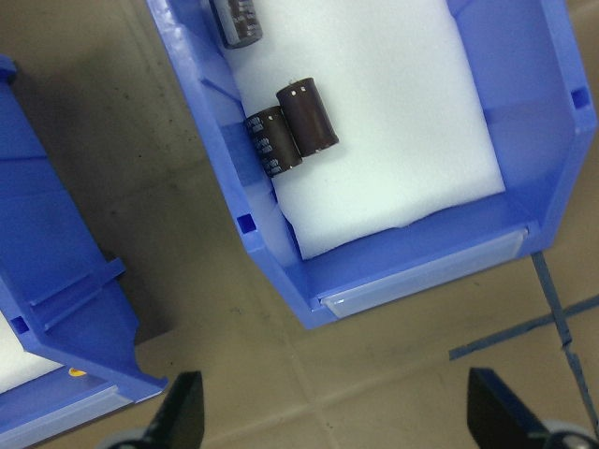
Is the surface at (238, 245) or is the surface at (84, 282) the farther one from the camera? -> the surface at (238, 245)
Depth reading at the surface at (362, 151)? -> about 35.5 cm
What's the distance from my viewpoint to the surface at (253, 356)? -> about 40.6 cm
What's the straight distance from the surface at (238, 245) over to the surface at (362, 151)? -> about 13.7 cm
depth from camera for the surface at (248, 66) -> about 33.5 cm
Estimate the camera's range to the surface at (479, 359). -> about 40.1 cm
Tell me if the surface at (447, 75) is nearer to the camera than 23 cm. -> no
